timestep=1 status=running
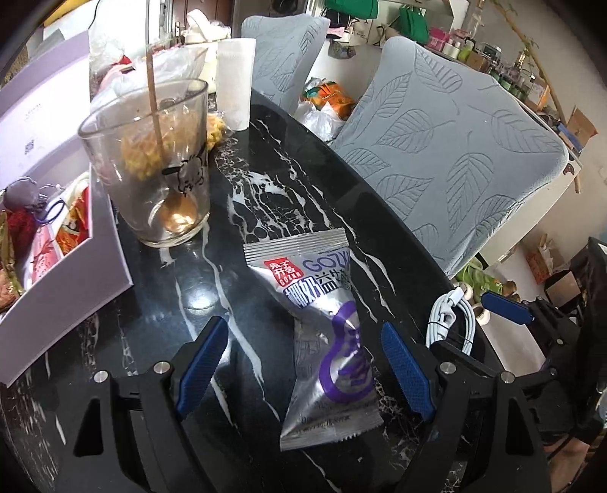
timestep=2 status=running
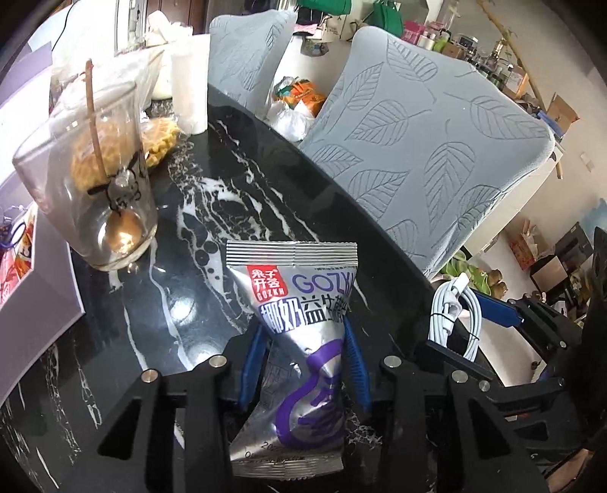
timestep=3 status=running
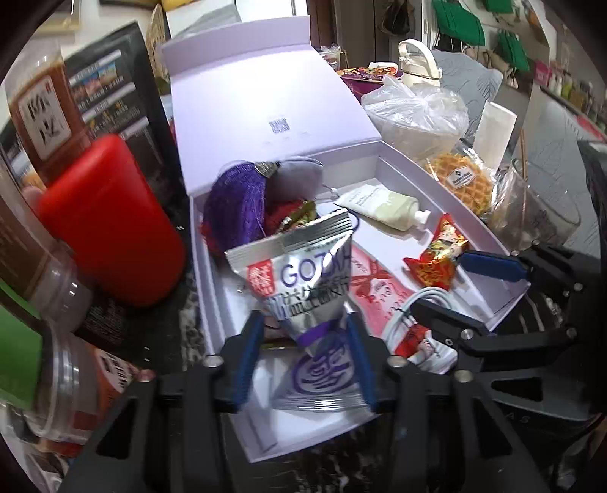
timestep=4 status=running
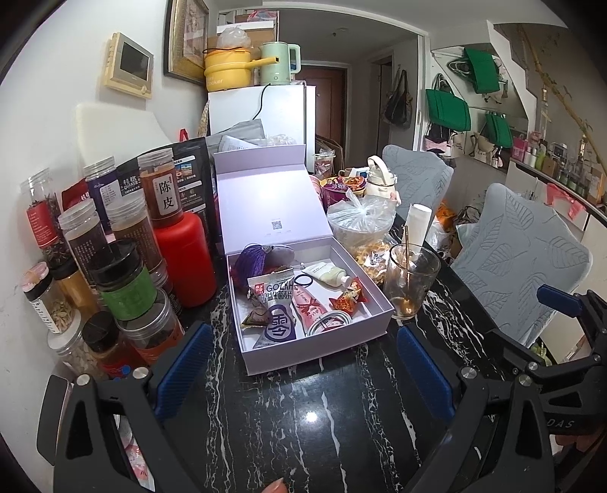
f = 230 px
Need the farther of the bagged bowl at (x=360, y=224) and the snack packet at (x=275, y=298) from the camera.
The bagged bowl.
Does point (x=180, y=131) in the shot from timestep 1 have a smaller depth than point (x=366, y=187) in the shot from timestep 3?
Yes.
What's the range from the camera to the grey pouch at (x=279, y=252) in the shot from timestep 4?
0.409 meters.
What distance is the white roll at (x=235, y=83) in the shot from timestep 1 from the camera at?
0.217 meters.
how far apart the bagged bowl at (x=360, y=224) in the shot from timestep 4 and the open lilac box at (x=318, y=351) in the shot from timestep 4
0.263 meters.
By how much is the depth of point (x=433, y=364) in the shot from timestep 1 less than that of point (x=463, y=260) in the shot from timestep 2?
1.164 meters.
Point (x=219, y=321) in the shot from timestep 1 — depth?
0.106 meters.
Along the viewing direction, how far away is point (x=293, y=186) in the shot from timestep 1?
0.223 meters.
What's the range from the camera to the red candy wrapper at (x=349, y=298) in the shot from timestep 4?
0.367 meters.
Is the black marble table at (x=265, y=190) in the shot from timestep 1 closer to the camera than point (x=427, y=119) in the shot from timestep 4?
Yes.
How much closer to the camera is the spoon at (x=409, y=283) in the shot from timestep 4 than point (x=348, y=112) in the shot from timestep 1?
1.302 meters.
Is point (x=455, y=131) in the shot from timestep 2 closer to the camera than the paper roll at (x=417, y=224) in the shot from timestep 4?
Yes.
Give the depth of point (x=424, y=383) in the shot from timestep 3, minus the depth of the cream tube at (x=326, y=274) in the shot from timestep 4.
-0.382 meters.
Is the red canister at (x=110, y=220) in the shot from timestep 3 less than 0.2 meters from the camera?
Yes.
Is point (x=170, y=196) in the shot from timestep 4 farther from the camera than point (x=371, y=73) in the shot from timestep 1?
No.
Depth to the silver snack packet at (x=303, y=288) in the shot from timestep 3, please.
0.108 meters.
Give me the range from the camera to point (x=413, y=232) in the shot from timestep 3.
0.221 meters.
